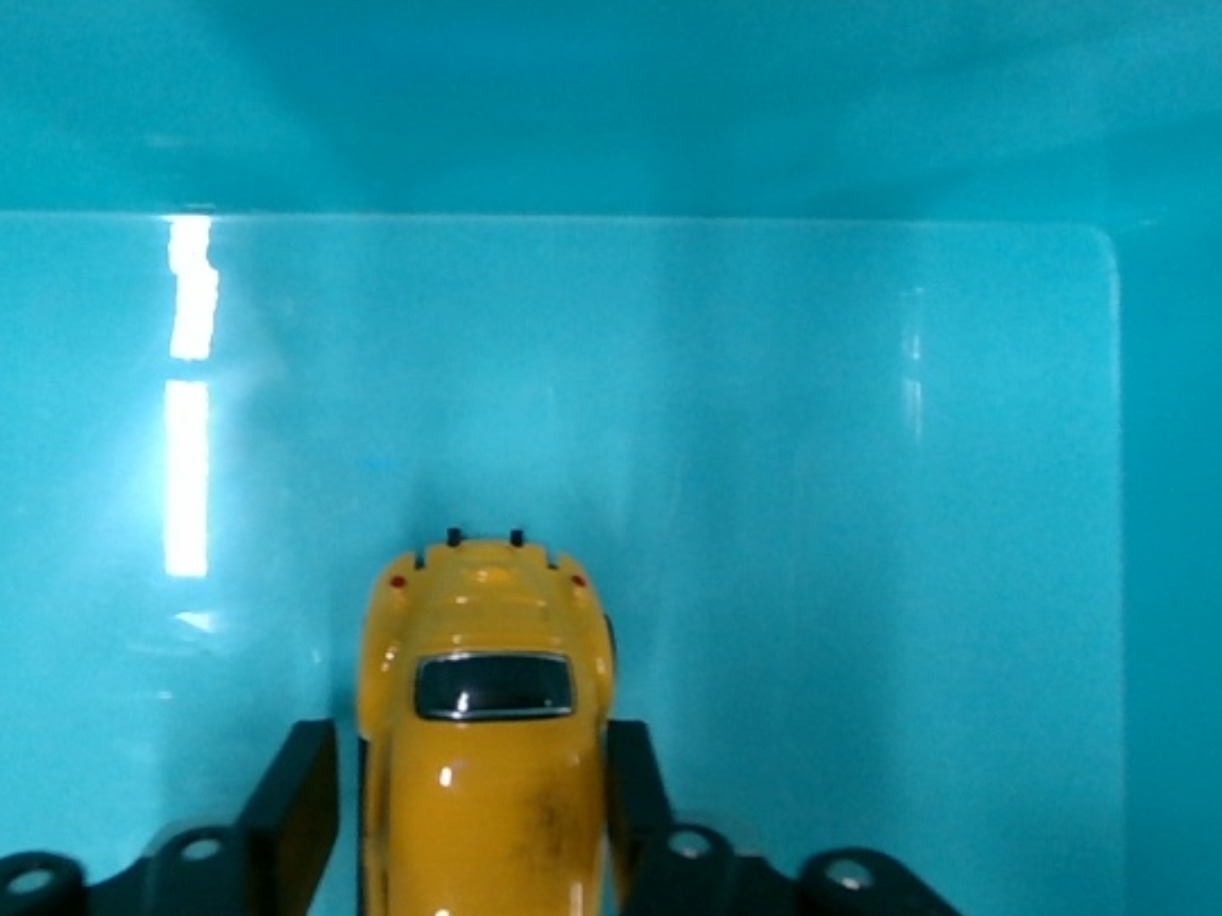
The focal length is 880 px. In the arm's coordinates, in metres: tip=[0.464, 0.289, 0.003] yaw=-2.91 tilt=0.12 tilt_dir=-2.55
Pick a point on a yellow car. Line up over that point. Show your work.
Yellow car: pixel (484, 697)
Going straight down, the gripper lands at: (468, 766)
Error right in the picture ≈ 0.002 m
Error up in the picture ≈ 0.024 m
Picture right, in the arm's axes = (cos(yaw), sin(yaw)) = (cos(-2.91), sin(-2.91)) = (-0.973, -0.230)
Picture up, in the arm's axes = (-sin(yaw), cos(yaw)) = (0.230, -0.973)
Move = error right · picture right + error up · picture up = 0.002 · (-0.973, -0.230) + 0.024 · (0.230, -0.973) = (0.004, -0.024) m
Goal = tip + move = (0.464, 0.289) + (0.004, -0.024) = (0.468, 0.265) m
Distance to move = √(0.004² + (-0.024)²) = 0.024 m
Already lined up (within 0.02 m)? 0.024 ≥ 0.02, so no
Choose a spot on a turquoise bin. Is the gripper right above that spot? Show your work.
Turquoise bin: pixel (756, 241)
Going straight down, the gripper lands at: (468, 766)
Error right in the picture ≈ 0.063 m
Error up in the picture ≈ 0.100 m
Picture right, in the arm's axes = (cos(yaw), sin(yaw)) = (cos(-2.91), sin(-2.91)) = (-0.973, -0.230)
Picture up, in the arm's axes = (-sin(yaw), cos(yaw)) = (0.230, -0.973)
Move = error right · picture right + error up · picture up = 0.063 · (-0.973, -0.230) + 0.100 · (0.230, -0.973) = (-0.038, -0.112) m
Goal = tip + move = (0.464, 0.289) + (-0.038, -0.112) = (0.426, 0.177) m
Distance to move = √((-0.038)² + (-0.112)²) = 0.118 m
Lined up (within 0.02 m)? 0.118 ≥ 0.02, so no
